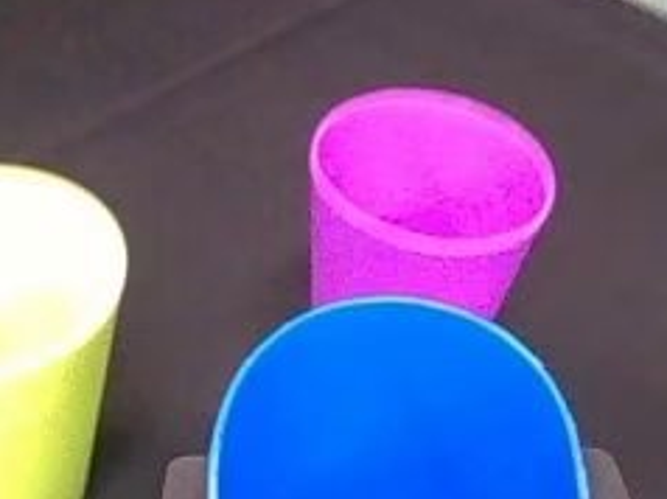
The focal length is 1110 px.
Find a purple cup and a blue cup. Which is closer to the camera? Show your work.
Purple cup: at (435, 186), depth: about 32.8 cm
Blue cup: at (399, 480), depth: about 19.3 cm
Depths: 19.3 < 32.8
Closer: blue cup
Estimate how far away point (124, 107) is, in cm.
42.8
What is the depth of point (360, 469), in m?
0.19
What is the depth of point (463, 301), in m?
0.28
